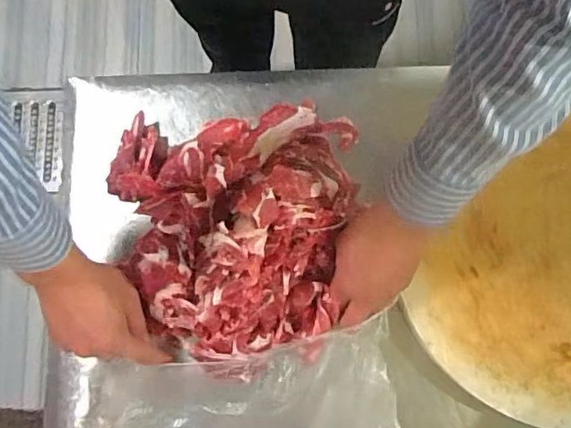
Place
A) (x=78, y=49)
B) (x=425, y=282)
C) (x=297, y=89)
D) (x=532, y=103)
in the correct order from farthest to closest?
(x=78, y=49)
(x=297, y=89)
(x=425, y=282)
(x=532, y=103)

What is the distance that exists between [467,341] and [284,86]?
363mm

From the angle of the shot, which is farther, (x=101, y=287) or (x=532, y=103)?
(x=101, y=287)

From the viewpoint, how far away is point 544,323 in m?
0.567

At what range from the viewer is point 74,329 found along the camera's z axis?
1.664 ft

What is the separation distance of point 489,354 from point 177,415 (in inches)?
12.97

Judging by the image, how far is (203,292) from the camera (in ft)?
1.781

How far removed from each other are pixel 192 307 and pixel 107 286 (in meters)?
0.088

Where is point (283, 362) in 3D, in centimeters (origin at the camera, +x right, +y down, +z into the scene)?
(-0.3, 15.5, 55.0)

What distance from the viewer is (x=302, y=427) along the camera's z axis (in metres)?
0.540

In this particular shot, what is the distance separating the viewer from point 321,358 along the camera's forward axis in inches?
22.41

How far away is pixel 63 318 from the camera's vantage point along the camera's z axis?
50.9cm

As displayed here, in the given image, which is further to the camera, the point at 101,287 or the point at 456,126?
the point at 101,287

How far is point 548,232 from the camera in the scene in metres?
0.582

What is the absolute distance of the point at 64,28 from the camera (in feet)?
4.822

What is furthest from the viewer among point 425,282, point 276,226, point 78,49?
point 78,49

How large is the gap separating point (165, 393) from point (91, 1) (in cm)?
129.8

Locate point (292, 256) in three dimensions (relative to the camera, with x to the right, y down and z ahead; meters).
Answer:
(0.008, 0.044, 0.537)

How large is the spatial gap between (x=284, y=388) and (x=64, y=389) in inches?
10.20

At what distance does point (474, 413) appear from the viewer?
0.574 meters

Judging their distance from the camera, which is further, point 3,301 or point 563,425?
point 3,301

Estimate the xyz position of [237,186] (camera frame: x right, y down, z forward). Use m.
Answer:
(-0.050, -0.029, 0.545)

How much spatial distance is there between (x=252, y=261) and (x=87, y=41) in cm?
120.6
